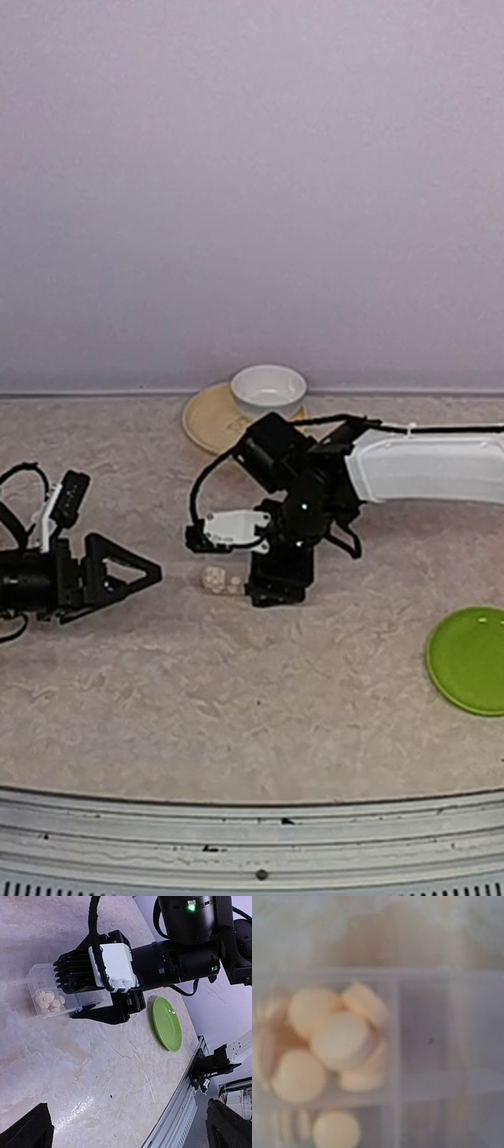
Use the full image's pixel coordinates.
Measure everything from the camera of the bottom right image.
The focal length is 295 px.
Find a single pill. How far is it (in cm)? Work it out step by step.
Position in the image: (336, 1133)
Endpoints: (312, 1133), (361, 1133)
Span in the image = 361 - 312 = 49 px
True span ~ 1.2 cm
Distance from the camera = focal length * true span / span in the image = 295 * 1.2 / 49 = 7.2 cm
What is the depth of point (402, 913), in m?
0.093
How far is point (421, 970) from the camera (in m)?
0.095
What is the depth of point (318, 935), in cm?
8.9
